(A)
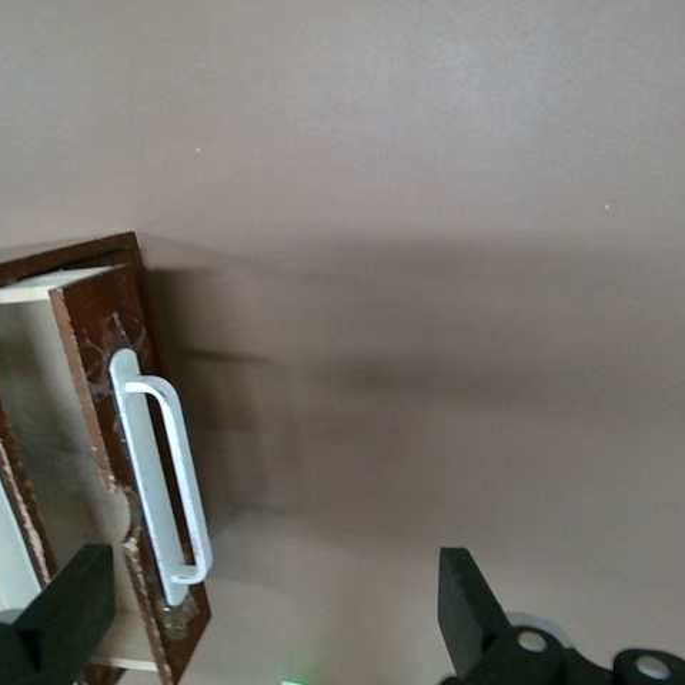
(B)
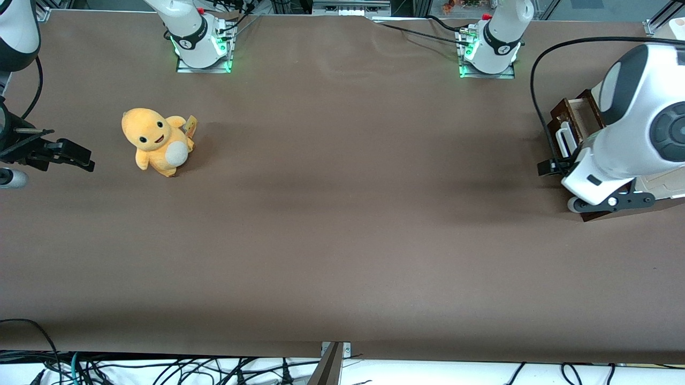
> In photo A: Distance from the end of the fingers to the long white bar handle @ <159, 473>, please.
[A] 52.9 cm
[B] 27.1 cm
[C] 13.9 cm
[B] 27.1 cm
